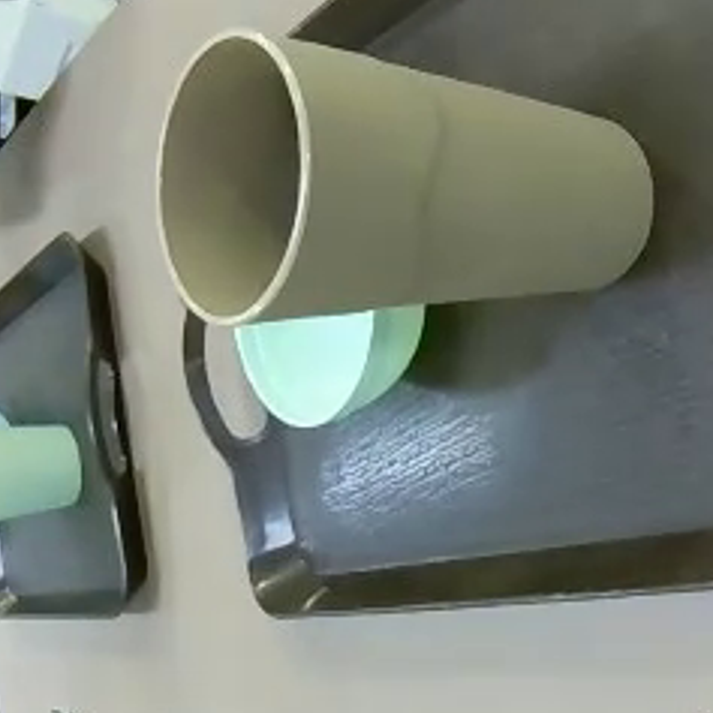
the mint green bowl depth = 462 mm
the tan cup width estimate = 70 mm
